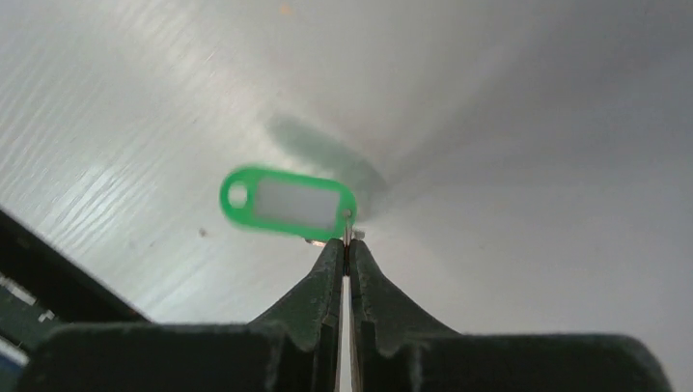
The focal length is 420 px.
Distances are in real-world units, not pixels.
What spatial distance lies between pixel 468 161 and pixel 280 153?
0.237 ft

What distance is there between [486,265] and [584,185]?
1.99 inches

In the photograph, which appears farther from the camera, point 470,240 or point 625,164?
point 470,240

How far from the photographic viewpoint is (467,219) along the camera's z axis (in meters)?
0.17

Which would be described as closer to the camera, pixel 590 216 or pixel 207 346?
pixel 207 346

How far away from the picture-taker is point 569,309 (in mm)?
187

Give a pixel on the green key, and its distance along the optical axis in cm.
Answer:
(288,203), 15.7 cm

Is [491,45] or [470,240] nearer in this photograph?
[491,45]

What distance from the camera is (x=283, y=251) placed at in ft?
0.62

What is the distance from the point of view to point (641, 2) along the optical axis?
125mm

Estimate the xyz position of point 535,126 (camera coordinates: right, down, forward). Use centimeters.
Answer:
(6.7, -2.5, 14.7)

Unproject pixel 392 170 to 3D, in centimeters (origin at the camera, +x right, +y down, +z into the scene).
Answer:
(1.8, -1.0, 16.2)

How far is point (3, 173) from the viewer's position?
18.3cm

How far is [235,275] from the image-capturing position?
19.9 cm

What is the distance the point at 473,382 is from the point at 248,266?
6.86 inches

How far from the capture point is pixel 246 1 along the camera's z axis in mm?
136

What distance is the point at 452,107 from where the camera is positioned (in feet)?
0.48

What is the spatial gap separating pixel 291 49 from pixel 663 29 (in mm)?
119
